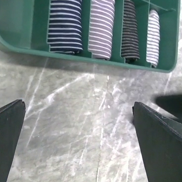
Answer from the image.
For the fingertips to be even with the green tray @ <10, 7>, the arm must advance 0.171 m.
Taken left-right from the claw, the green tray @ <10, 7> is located 0.103 m to the left.
